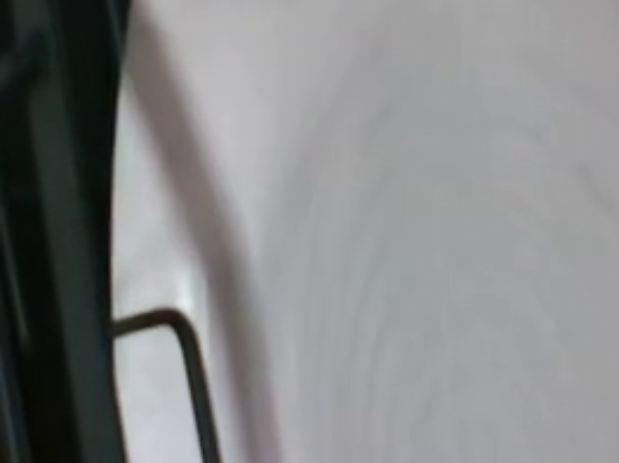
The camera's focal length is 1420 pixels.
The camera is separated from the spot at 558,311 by 162 mm.
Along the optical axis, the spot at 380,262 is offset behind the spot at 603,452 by 38 mm.
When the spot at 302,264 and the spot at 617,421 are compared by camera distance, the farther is the spot at 302,264.
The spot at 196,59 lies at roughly 216 mm from the camera.
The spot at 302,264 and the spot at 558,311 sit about 59 mm from each other.
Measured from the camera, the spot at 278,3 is 200 mm away.
